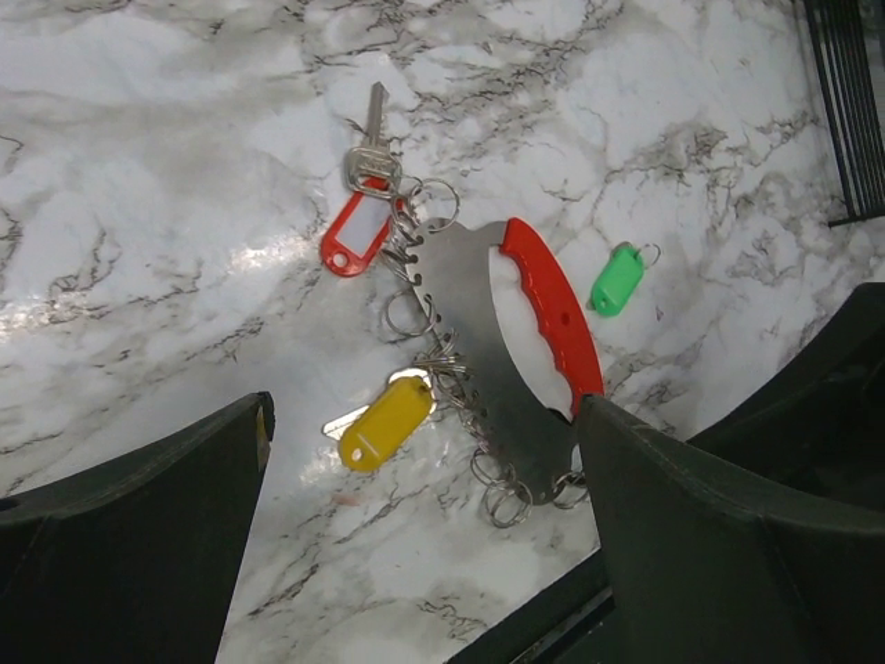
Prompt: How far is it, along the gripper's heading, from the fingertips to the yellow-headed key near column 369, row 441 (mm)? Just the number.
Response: 32

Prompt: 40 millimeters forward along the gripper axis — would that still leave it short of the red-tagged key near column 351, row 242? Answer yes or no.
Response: yes

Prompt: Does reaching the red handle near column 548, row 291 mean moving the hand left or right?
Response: right

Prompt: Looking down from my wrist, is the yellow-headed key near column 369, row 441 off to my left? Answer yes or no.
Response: yes

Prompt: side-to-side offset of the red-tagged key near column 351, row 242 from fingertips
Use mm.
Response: 34 to the left

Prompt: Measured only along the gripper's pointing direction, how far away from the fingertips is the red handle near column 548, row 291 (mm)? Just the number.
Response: 118

